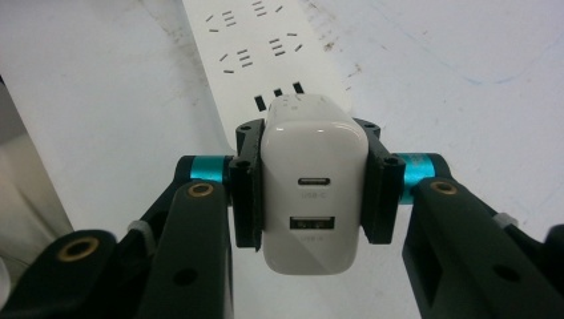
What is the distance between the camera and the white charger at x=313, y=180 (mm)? I'd say 90 millimetres.
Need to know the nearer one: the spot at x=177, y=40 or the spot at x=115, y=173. The spot at x=115, y=173 is nearer.
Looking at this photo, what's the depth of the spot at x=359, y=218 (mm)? Maybe 99 millimetres.
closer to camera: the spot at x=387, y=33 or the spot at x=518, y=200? That would be the spot at x=518, y=200.
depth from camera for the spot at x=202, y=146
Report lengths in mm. 219 millimetres, roughly.
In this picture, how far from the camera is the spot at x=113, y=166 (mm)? Maybe 218 millimetres.
